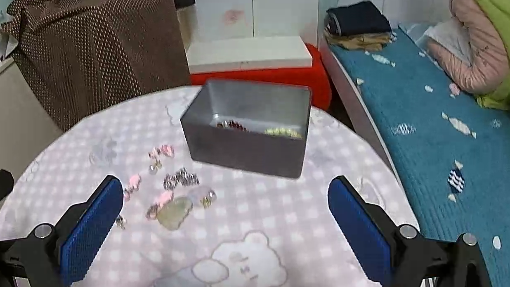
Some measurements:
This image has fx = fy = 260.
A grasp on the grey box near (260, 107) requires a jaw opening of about 0.116m.
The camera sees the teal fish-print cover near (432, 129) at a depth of 0.648m.
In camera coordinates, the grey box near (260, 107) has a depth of 0.355m.
